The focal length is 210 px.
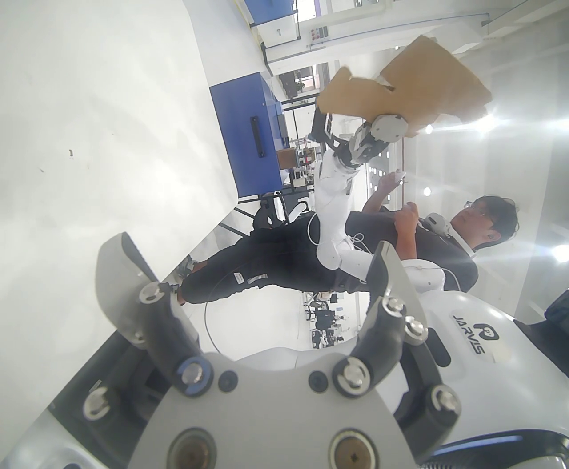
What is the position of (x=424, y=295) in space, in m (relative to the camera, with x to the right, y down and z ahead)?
(0.317, 0.130, 0.442)

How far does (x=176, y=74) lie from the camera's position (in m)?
0.468

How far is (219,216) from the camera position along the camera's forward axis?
59.7cm

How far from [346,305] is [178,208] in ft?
19.682

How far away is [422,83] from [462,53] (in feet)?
22.402

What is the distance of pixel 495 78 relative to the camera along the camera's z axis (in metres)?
3.727

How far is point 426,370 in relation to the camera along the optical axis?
7.0 cm

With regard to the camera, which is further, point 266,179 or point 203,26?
point 203,26

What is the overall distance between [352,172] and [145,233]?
0.464 meters

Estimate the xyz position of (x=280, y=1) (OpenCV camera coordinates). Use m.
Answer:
(0.085, -4.583, 3.856)

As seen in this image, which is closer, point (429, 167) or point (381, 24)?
point (381, 24)

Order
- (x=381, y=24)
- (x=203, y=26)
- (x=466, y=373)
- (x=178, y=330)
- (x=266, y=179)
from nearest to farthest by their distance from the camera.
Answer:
(x=178, y=330), (x=466, y=373), (x=266, y=179), (x=203, y=26), (x=381, y=24)

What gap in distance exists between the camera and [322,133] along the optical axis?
42.5cm

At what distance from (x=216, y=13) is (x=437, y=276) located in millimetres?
3975

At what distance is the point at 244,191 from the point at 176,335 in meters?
0.792

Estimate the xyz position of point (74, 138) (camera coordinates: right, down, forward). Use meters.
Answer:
(-0.239, -0.114, 0.236)

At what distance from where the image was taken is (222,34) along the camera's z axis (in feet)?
9.297

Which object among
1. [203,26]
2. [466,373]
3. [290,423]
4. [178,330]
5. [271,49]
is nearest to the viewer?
[290,423]

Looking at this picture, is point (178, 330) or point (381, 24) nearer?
point (178, 330)

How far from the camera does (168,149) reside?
16.20 inches

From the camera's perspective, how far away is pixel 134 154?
326 millimetres

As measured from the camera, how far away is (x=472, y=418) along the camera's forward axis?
24.7cm

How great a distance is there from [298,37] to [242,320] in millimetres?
6478
